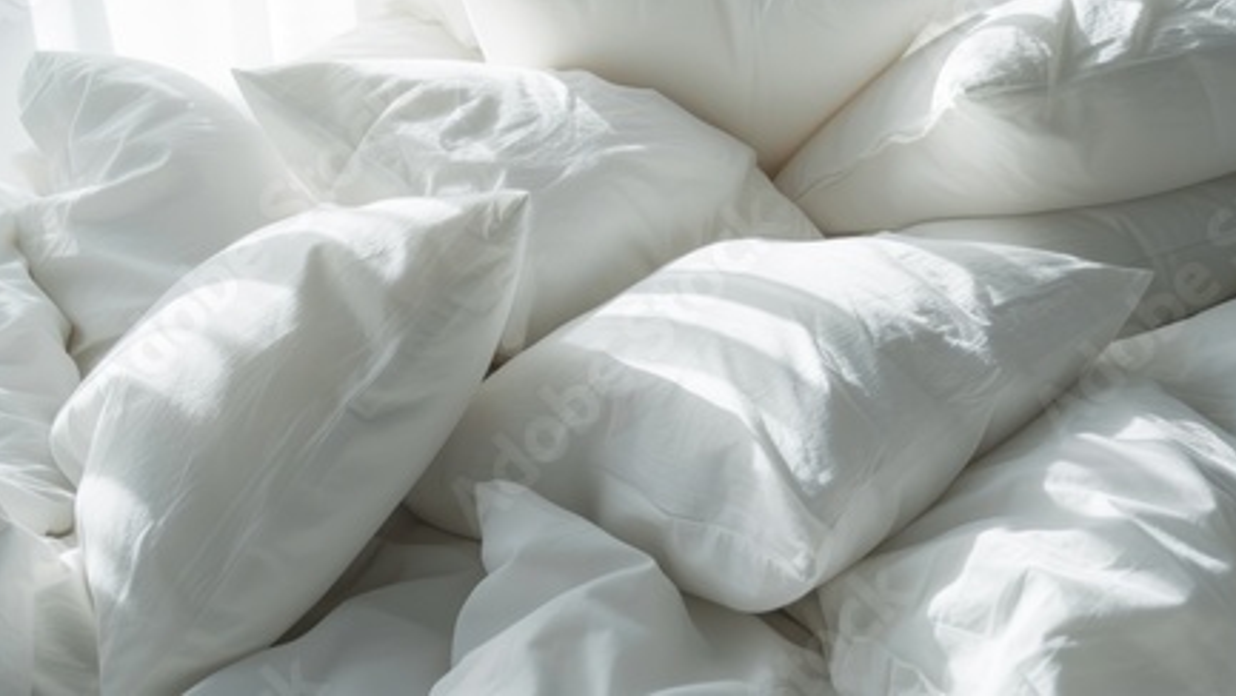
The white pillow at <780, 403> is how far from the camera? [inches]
approx. 62.3in
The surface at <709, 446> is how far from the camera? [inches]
approx. 62.5in
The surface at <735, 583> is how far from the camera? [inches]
approx. 61.3in
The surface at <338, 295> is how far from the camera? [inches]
approx. 63.5in
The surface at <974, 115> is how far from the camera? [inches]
approx. 75.2in
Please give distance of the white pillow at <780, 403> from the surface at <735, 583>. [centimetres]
approx. 13.7cm
